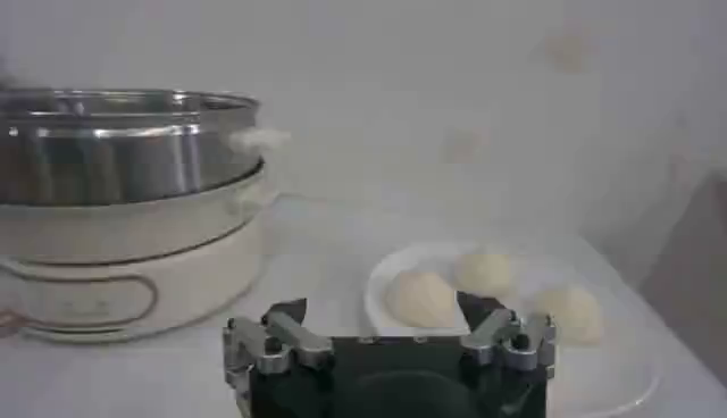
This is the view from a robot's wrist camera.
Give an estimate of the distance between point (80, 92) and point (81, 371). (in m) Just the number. 0.371
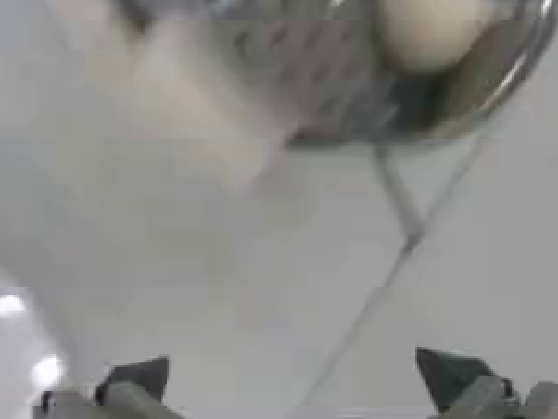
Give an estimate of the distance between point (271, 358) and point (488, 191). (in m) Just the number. 0.282
